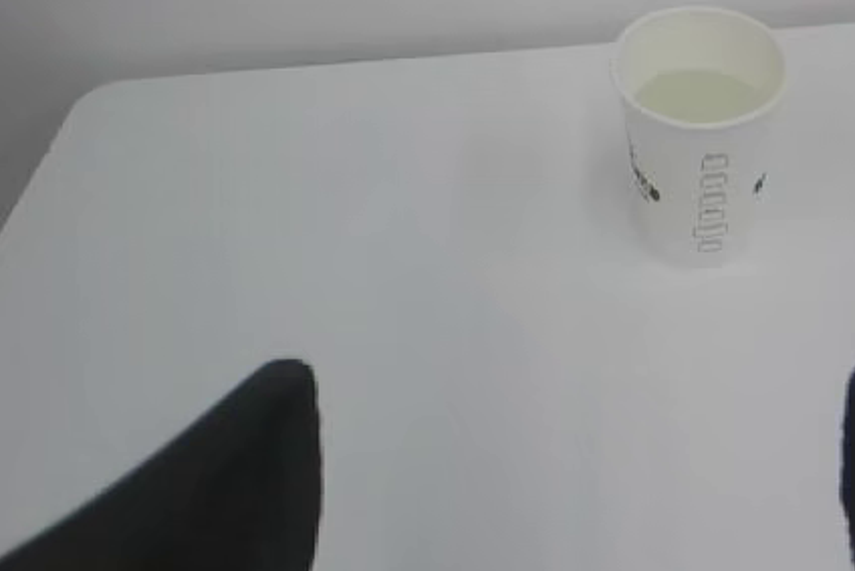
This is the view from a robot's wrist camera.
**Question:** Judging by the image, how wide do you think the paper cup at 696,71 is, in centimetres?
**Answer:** 6.2 centimetres.

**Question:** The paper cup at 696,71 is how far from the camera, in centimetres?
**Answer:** 50.3 centimetres.

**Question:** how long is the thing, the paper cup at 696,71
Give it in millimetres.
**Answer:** 128 millimetres.

